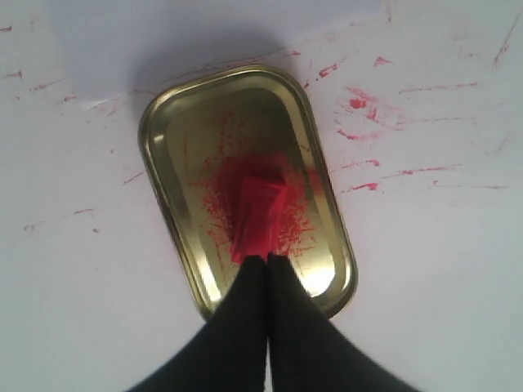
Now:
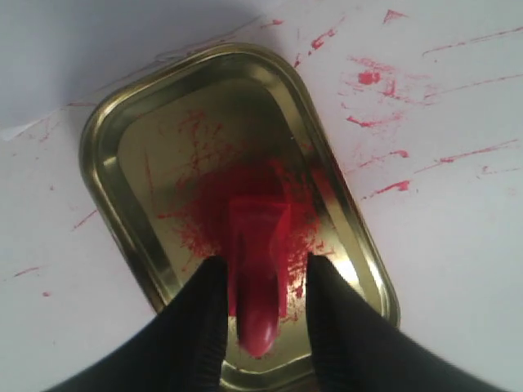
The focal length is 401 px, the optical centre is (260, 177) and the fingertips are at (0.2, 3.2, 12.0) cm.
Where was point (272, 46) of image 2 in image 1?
[290, 70]
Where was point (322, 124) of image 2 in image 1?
[318, 133]
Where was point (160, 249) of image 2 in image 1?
[186, 208]
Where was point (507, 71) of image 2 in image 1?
[460, 114]
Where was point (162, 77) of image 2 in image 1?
[205, 81]
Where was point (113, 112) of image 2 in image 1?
[166, 101]
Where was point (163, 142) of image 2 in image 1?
[199, 129]
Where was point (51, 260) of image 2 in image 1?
[103, 205]
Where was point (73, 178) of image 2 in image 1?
[129, 146]
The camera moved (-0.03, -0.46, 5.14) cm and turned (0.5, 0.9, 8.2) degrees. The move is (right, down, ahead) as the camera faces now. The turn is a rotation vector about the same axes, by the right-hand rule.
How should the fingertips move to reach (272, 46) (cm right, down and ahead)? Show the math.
Match in image 1: (290, 70)
Lens distortion: small
Corrected for the turn = (290, 70) rotated by (-0.5, -0.9, -8.2) degrees = (268, 71)
Shift in y = 71 - 46 = 25 px
Pixels from centre = 71 - 177 = -106 px
Depth = (focal length * move down - pixels from centre * move ahead) / shift = (401 * (-0.46) - (-106) * 5.14) / 25 = (-184.46 - (-544.84)) / 25 = 360.38 / 25 = 14.4 cm
Right of the camera = (x - centre x) * depth / focal length = (272 - 260) * 14.4 / 401 = 0.4 cm
Down from the camera = (y - centre y) * depth / focal length = (46 - 177) * 14.4 / 401 = -4.7 cm
Offset = (right, down, depth) - fingertips = (0.4, -4.7, 14.4) - (0.2, 3.2, 12.0) = (0.2, -7.9, 2.4) cm
Between the fingers? no
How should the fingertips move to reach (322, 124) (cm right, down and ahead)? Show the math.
Match in image 1: (318, 133)
Lens distortion: small
Corrected for the turn = (318, 133) rotated by (-0.5, -0.9, -8.2) degrees = (305, 129)
Shift in x = 305 - 322 = -17 px
Pixels from centre = 305 - 260 = 45 px
Depth = (focal length * move right - pixels from centre * move ahead) / shift = (401 * (-0.03) - 45 * 5.14) / (-17) = (-12.03 - 231.3) / (-17) = -243.33 / (-17) = 14.3 cm
Right of the camera = (x - centre x) * depth / focal length = (322 - 260) * 14.3 / 401 = 2.2 cm
Down from the camera = (y - centre y) * depth / focal length = (124 - 177) * 14.3 / 401 = -1.9 cm
Offset = (right, down, depth) - fingertips = (2.2, -1.9, 14.3) - (0.2, 3.2, 12.0) = (2.0, -5.1, 2.3) cm
Between the fingers? no
